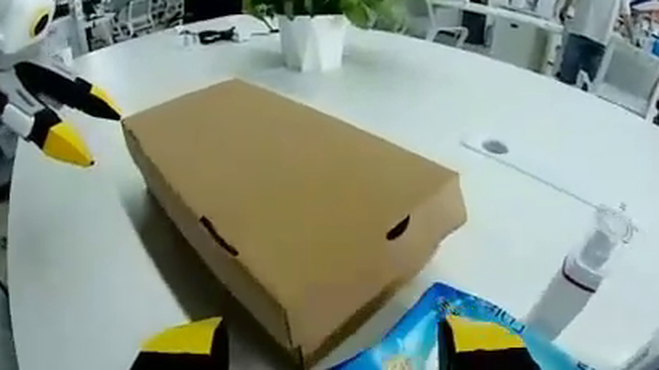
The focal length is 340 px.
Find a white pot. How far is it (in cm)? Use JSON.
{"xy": [310, 37], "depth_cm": 67.0}
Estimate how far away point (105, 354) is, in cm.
18.8
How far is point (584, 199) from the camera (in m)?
0.345
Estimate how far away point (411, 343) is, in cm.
18.0
